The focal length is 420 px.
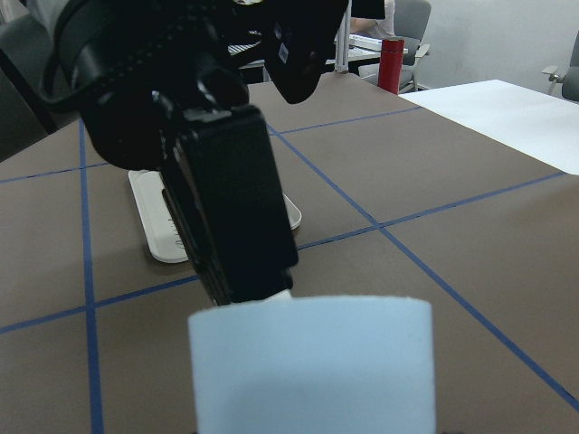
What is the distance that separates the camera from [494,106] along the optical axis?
1359 millimetres

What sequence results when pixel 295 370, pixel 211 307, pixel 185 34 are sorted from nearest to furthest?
pixel 295 370 → pixel 185 34 → pixel 211 307

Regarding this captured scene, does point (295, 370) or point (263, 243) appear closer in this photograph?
point (295, 370)

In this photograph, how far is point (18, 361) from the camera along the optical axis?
42.7 cm

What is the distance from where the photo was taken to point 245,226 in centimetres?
15.3

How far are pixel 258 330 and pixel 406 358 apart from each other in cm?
4.4

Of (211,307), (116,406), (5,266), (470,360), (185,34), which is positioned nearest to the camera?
(185,34)

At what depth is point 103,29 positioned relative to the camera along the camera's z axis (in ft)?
0.555

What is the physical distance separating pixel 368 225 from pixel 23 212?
1.793ft

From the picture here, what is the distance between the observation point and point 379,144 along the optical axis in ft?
2.865

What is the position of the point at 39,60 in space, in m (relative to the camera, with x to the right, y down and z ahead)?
(-0.153, -0.095, 0.254)

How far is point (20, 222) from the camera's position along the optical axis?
645 millimetres

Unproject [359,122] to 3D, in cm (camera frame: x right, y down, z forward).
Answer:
(16.2, -21.9, 98.2)

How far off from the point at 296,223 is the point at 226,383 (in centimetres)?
49.3

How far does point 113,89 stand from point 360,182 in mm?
600

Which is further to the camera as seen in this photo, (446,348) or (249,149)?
(446,348)

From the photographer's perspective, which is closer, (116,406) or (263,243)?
(263,243)

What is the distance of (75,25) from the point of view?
0.573ft

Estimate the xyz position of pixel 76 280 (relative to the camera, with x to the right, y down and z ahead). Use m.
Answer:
(-0.272, 0.083, 0.530)

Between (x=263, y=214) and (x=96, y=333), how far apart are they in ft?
1.268

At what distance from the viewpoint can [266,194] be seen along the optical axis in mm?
151

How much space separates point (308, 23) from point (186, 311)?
364 mm

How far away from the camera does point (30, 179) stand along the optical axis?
30.08 inches
